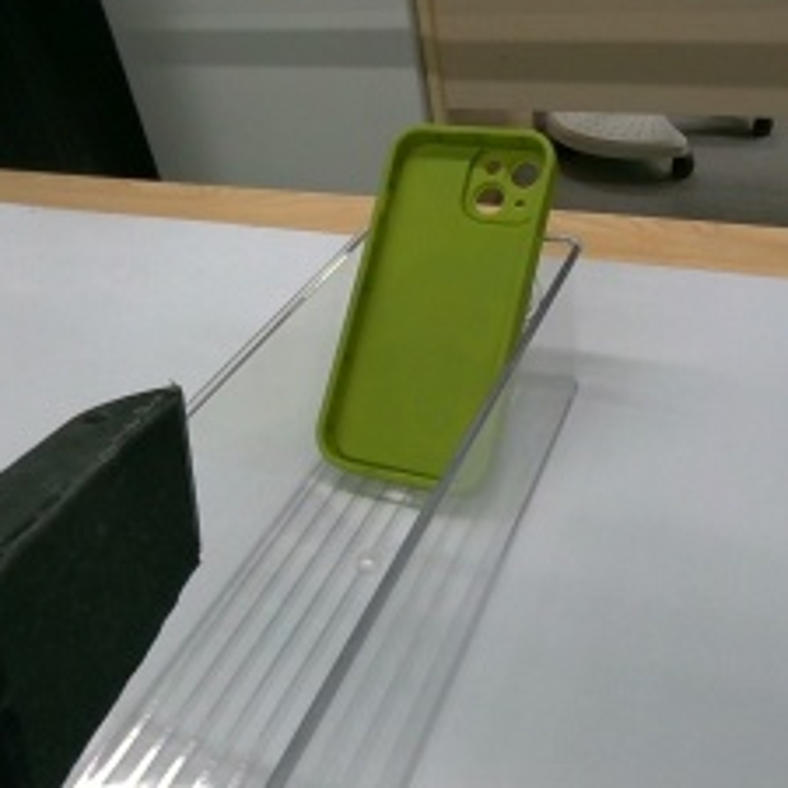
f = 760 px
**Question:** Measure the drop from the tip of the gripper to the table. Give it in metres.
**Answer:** 0.148 metres

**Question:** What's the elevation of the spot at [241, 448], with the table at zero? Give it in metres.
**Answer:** 0.040 metres

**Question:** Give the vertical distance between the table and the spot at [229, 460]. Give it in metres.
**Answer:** 0.041 metres

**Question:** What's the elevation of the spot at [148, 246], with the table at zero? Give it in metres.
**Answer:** 0.000 metres

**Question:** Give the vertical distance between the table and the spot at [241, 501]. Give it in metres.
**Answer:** 0.021 metres

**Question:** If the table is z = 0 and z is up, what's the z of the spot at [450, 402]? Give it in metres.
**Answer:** 0.027 metres

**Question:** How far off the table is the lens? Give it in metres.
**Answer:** 0.221 metres

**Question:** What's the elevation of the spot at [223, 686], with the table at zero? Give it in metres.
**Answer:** 0.000 metres

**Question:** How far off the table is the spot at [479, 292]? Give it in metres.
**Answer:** 0.057 metres

